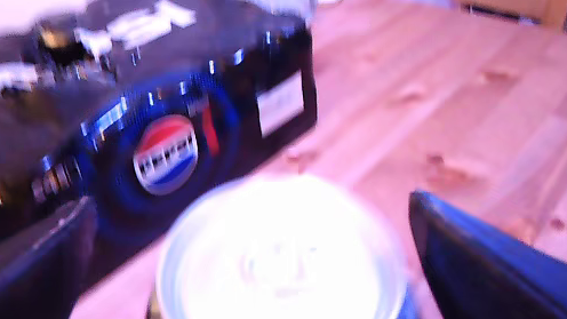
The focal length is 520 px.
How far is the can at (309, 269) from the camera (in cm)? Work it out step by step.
Real span ≈ 5.3 cm
Edges: (158, 269), (404, 269)
Span in pixels = 404 - 158 = 246 px
Depth = focal length · real span / span in pixels = 520 · 5.3 / 246 = 11.2 cm
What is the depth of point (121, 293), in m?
0.39
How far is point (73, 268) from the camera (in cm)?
11.8
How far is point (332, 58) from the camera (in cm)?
67.1
